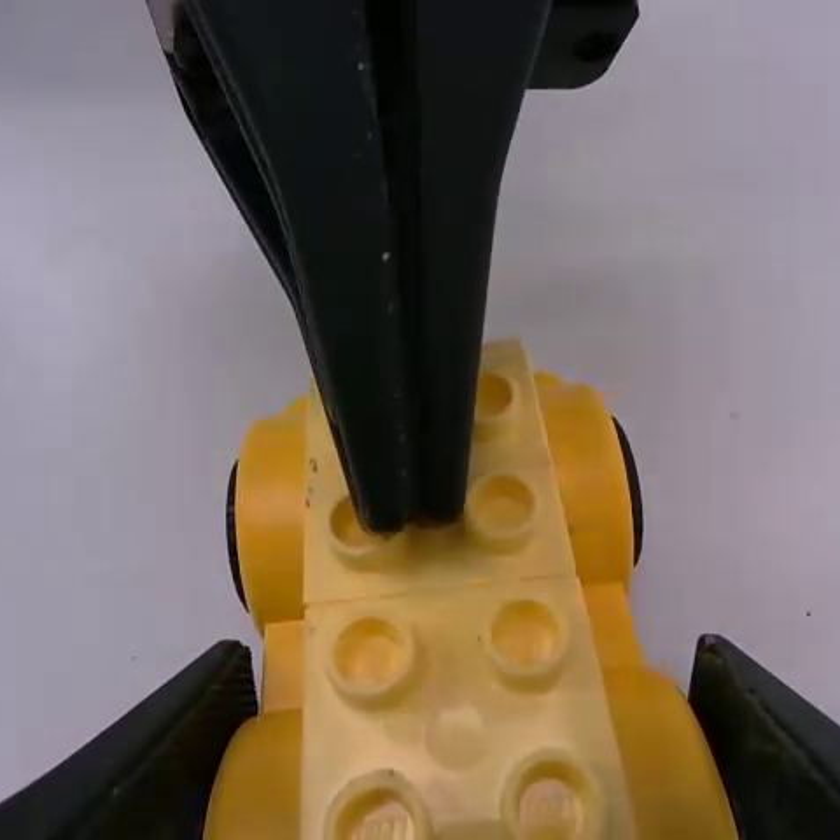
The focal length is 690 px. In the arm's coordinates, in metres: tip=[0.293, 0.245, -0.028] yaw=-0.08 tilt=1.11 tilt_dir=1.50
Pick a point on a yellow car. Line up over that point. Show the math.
Yellow car: at (455, 702)
Spot straight below the gripper: (470, 679)
Offset right in the image ≈ -0.001 m
Offset up in the image ≈ -0.008 m
Image right, in the arm's axes = (cos(yaw), sin(yaw)) = (cos(-0.08), sin(-0.08)) = (0.997, -0.080)
Image up, in the arm's axes = (-sin(yaw), cos(yaw)) = (0.080, 0.997)
Move = offset right * image right + offset up * image up = -0.001 * (0.997, -0.080) + (-0.008) * (0.080, 0.997) = (-0.002, -0.008) m
New position = tip + move = (0.293, 0.245) + (-0.002, -0.008) = (0.291, 0.237) m
Distance to move = sqrt((-0.002)^2 + (-0.008)^2) = 0.008 m
Lined up already (within 0.02 m)? 0.008 < 0.02, so yes
